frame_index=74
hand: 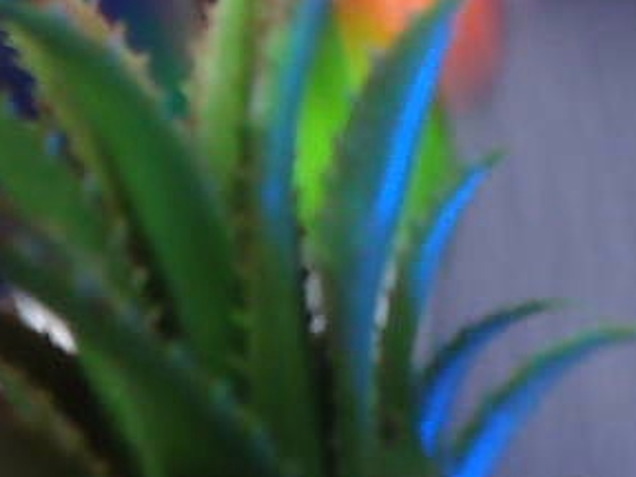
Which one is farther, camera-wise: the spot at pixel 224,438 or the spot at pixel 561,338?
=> the spot at pixel 561,338
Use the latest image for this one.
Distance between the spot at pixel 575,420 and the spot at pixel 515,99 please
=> 5.2 inches
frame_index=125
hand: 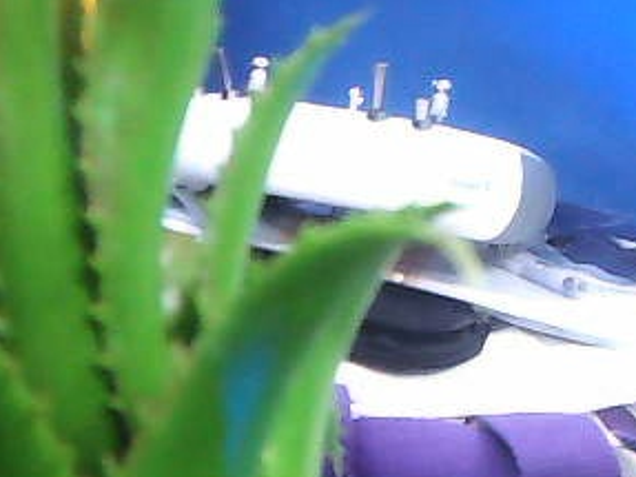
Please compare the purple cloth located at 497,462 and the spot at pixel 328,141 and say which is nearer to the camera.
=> the purple cloth located at 497,462
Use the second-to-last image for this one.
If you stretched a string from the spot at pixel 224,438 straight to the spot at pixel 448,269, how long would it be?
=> 12.5 inches
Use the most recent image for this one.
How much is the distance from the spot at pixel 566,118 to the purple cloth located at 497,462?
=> 12.8 inches
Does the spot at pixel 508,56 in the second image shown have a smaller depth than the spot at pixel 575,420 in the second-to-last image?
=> no
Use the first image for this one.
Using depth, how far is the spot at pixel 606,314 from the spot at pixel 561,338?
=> 0.7 inches
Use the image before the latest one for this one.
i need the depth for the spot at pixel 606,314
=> 13.8 inches
